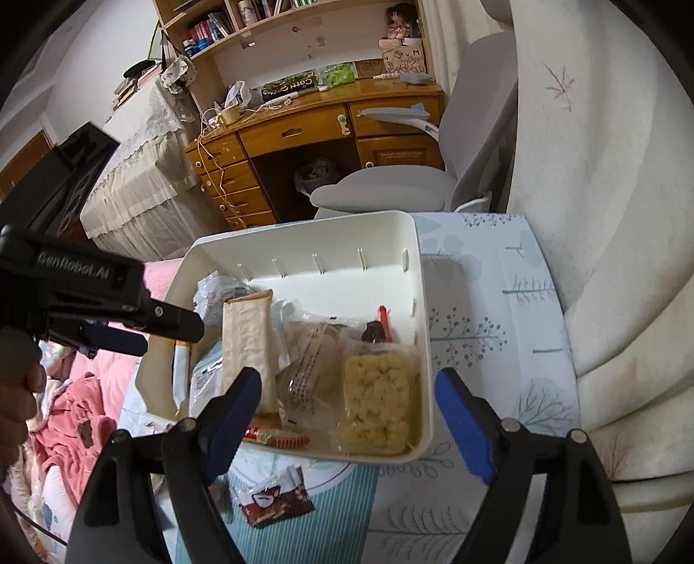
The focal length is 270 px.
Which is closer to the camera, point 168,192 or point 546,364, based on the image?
point 546,364

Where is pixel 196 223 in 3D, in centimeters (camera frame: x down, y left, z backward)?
(-42.4, 85.2, -127.2)

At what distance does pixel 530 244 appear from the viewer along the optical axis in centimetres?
32.4

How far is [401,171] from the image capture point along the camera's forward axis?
2.727 feet

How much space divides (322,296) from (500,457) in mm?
302

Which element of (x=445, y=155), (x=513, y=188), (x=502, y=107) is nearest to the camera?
(x=502, y=107)

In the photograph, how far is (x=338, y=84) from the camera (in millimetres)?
939

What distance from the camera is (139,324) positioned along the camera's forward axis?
0.334 feet

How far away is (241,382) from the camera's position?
10.1 centimetres

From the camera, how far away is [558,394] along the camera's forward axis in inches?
8.21

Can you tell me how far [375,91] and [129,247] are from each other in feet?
6.172

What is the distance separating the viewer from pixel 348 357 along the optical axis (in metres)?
0.242

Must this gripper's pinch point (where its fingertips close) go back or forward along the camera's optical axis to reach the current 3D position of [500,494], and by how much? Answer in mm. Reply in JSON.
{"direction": "back", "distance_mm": 83}

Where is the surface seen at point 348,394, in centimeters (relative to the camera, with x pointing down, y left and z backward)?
(8.3, 0.0, -22.2)

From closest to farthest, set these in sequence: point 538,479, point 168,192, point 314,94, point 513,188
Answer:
1. point 538,479
2. point 513,188
3. point 314,94
4. point 168,192

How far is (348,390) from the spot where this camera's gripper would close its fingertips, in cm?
10.4

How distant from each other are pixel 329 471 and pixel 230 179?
1305mm

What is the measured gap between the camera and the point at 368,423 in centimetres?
20.3

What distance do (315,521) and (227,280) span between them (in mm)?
303

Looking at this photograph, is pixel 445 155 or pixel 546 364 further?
pixel 445 155

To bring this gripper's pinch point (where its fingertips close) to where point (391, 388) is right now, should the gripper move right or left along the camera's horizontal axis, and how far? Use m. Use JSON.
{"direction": "right", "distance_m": 0.036}

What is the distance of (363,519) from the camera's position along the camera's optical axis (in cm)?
19.1

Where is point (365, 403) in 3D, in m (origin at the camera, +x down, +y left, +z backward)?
(0.088, -0.015, -0.213)

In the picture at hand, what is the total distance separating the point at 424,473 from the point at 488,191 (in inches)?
20.99

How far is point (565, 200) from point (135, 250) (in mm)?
2208

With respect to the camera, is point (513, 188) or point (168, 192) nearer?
point (513, 188)

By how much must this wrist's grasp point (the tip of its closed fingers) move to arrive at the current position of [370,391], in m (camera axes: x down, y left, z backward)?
(0.042, -0.018, -0.088)
